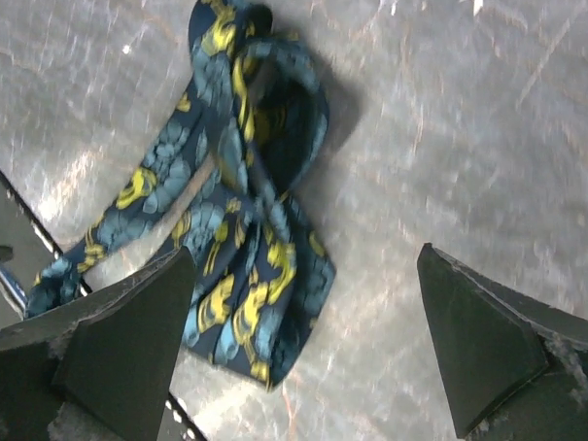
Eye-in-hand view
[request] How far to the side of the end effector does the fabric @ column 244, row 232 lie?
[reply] To line the gripper up with the fabric @ column 244, row 232, it needs to move 3.6 centimeters left.
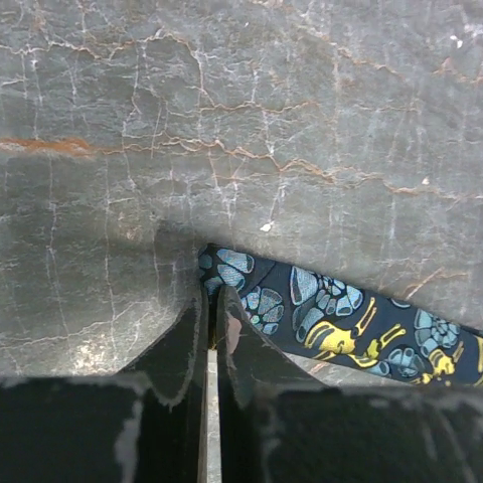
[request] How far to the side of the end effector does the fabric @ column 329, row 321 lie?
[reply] To line the gripper up with the fabric @ column 329, row 321, it needs to move 5.4 centimeters right.
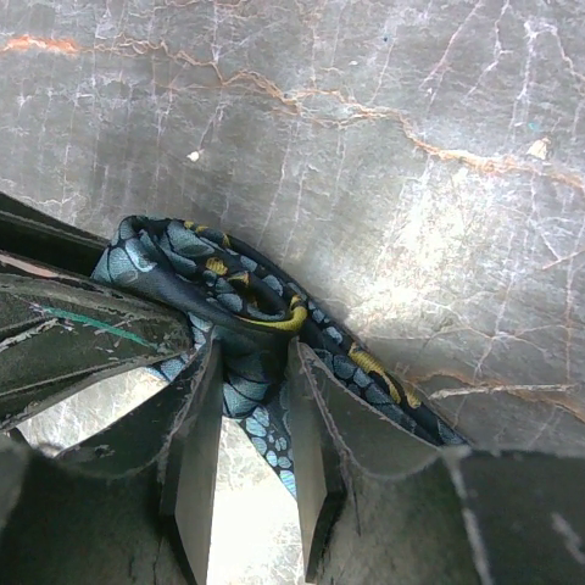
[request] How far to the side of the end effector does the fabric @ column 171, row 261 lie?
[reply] To line the gripper up with the fabric @ column 171, row 261, it needs to move 2.4 centimeters left.
